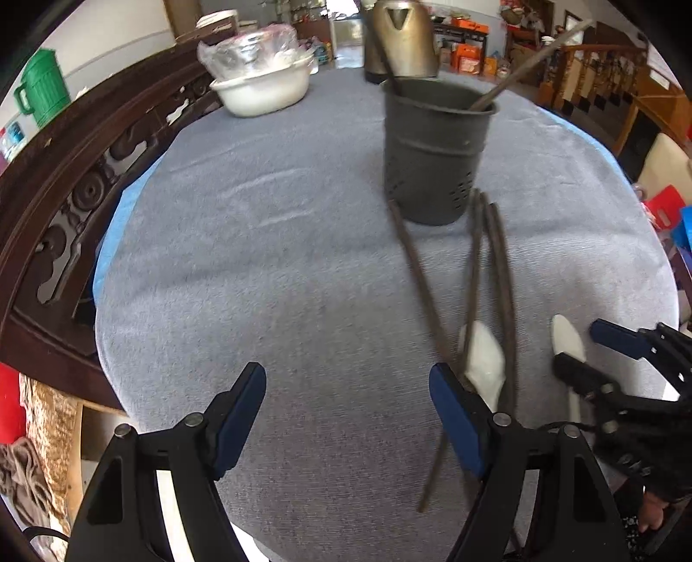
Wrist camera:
Judging by eye, pixel (525, 183) is 22.3 cm from the camera.
Between pixel (268, 455) and pixel (478, 284), the one more in the foreground is pixel (268, 455).
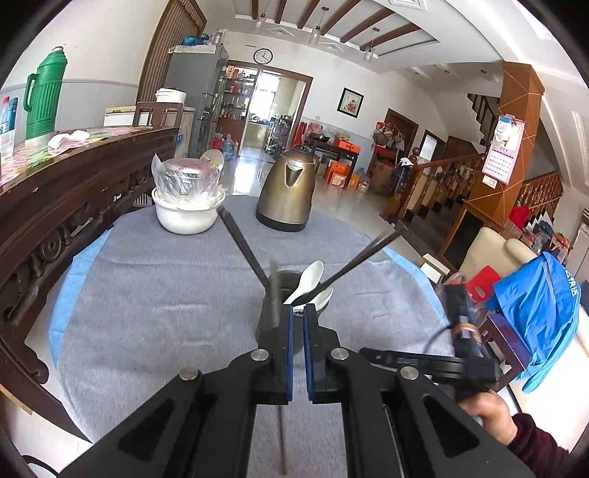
Judging by eye, pixel (412, 170) is 248.8 cm from the camera.
Between pixel (244, 360) and pixel (360, 175), the one more in the foreground is pixel (244, 360).
